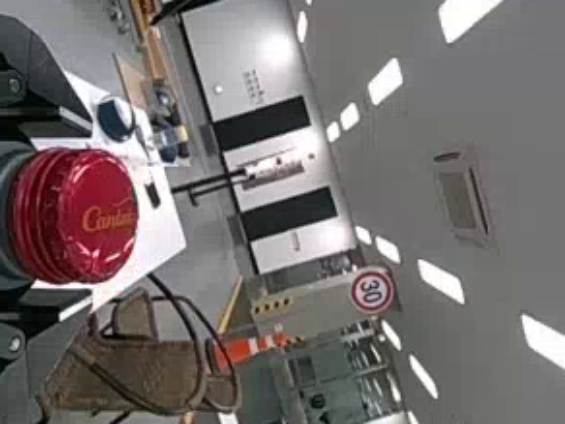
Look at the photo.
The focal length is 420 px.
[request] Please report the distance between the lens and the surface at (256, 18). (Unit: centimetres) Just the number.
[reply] 954.3
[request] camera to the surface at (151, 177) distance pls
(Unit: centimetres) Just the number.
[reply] 155.1
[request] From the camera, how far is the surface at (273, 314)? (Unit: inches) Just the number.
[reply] 285.6
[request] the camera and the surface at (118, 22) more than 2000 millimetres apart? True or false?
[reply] true
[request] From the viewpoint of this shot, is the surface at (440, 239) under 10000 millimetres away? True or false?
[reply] true
